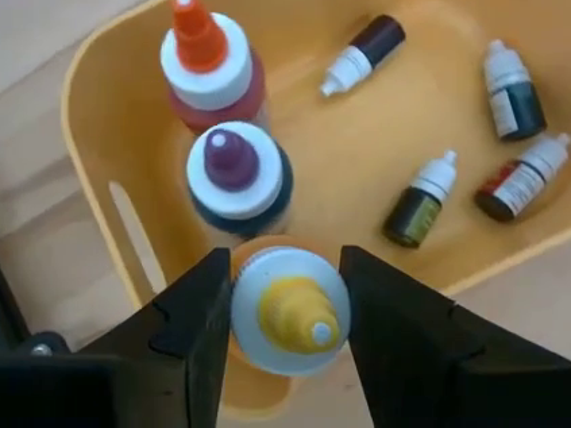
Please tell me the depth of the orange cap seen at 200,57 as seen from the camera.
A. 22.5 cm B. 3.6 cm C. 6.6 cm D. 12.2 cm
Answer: D.
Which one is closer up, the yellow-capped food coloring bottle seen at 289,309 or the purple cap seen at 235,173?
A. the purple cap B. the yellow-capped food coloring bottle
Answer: B.
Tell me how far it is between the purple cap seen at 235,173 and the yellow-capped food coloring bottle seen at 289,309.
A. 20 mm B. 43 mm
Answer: B.
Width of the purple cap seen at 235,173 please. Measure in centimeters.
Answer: 1.4 cm
